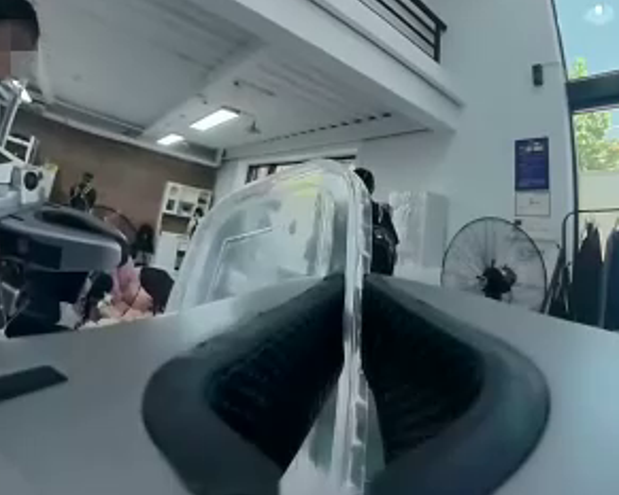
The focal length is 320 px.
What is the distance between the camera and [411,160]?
3321mm

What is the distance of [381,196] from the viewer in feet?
12.027

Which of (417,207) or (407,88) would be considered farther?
(417,207)

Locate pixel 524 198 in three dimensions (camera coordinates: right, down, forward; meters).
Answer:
(1.799, -0.303, 2.375)

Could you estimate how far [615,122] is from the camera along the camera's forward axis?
6.134 feet

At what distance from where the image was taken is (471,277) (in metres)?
2.113

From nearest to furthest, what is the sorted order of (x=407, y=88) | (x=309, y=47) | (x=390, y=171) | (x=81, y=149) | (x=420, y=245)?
(x=309, y=47) < (x=407, y=88) < (x=420, y=245) < (x=390, y=171) < (x=81, y=149)

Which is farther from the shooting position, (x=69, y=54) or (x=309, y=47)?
(x=69, y=54)

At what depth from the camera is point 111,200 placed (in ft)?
20.916

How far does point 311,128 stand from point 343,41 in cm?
281.5

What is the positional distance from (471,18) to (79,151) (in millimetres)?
7296

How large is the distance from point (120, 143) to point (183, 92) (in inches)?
133.00

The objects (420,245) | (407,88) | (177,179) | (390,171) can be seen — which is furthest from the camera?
(177,179)

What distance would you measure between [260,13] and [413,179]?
94.16 inches

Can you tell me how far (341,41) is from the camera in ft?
5.972

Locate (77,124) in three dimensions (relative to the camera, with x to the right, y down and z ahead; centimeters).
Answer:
(-467.4, -203.5, 549.1)

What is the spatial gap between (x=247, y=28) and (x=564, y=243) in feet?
9.218

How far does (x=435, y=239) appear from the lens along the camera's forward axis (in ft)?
9.496

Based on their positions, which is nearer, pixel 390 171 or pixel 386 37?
pixel 386 37

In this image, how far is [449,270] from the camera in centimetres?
221.7

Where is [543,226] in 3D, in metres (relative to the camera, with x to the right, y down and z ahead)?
(1.869, -0.048, 2.263)

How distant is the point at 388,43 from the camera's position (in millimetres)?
1961

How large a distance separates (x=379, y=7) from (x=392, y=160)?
173.4 cm
